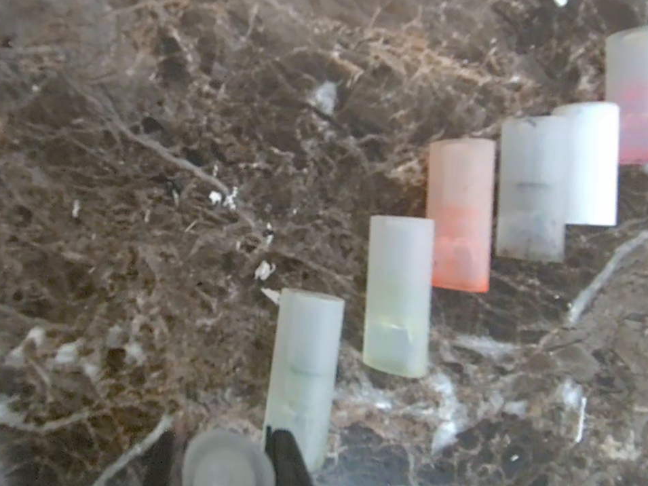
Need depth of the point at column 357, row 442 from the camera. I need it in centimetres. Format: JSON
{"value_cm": 13.0}
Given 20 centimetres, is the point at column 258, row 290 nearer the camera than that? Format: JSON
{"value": true}
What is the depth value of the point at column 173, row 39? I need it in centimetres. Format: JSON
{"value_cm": 10.2}
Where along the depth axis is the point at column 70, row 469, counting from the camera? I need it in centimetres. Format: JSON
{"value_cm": 9.8}
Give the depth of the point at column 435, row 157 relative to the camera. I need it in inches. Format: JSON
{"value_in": 5.0}
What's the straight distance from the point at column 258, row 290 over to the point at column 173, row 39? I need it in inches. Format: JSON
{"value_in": 2.4}
